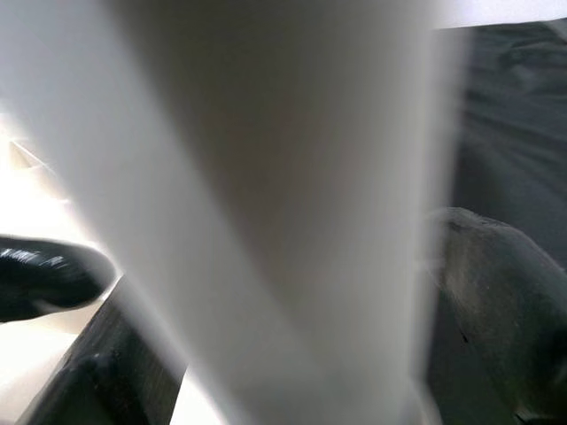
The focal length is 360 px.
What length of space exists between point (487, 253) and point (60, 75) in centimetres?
12.3

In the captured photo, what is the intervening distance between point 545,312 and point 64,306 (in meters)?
0.133

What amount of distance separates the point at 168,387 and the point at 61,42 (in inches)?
4.05

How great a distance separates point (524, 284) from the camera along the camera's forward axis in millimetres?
65

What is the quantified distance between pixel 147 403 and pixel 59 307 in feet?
0.237

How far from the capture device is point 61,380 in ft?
0.186

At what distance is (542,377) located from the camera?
2.42 inches

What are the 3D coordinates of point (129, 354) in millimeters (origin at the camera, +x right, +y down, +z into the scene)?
(-28, 27, 66)

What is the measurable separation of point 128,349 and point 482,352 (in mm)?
70

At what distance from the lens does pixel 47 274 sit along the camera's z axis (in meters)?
0.117

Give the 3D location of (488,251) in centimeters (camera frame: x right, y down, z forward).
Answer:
(4.2, 0.9, 7.2)

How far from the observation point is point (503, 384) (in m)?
0.068

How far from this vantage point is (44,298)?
0.119 meters

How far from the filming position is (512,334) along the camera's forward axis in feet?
0.218

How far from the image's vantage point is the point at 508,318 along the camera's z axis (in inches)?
2.65

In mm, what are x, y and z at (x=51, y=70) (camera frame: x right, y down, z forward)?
(-71, -42, 109)

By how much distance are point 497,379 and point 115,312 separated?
0.076 meters

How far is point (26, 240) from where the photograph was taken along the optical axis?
12.3 centimetres
